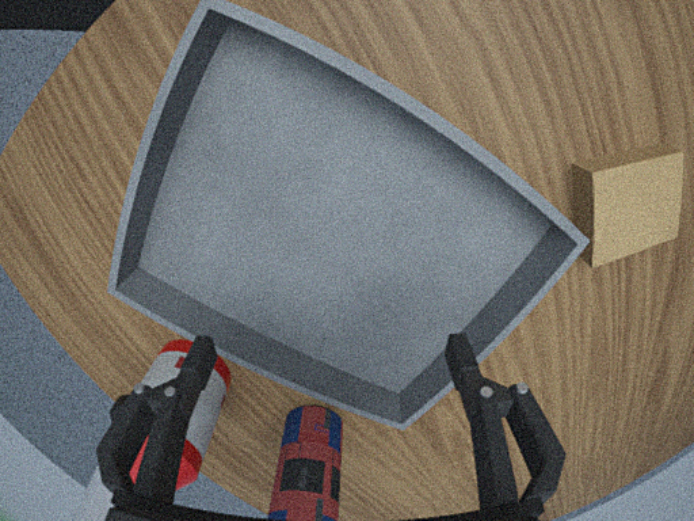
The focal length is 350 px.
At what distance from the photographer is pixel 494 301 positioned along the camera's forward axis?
0.728 ft

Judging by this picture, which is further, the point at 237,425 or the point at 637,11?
the point at 237,425

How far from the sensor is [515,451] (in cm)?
32.9

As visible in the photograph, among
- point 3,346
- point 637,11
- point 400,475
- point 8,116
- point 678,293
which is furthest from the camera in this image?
point 3,346

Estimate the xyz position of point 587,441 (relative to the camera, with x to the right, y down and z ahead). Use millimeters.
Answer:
(313, 235, 332)

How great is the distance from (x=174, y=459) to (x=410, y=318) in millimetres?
176

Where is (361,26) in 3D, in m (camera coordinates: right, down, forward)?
(0.008, -0.124, 0.155)

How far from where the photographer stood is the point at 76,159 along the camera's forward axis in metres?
0.189

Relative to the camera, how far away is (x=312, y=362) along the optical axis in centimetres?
25.1

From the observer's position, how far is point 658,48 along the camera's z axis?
13.6 centimetres

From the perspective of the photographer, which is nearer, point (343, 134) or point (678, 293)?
point (343, 134)

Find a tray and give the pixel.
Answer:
[324,221]

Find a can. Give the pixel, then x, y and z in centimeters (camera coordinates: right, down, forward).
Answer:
(308, 467), at (-2.9, 15.5, 22.7)

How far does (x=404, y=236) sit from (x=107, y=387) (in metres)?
0.351

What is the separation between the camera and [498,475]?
0.082 metres

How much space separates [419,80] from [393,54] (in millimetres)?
20

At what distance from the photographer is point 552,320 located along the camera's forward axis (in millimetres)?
239

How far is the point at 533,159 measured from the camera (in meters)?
0.184

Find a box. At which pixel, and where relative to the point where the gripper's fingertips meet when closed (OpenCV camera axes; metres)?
(626, 201), offset (0.183, -0.076, 0.015)

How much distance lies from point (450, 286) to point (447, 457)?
9.12 inches
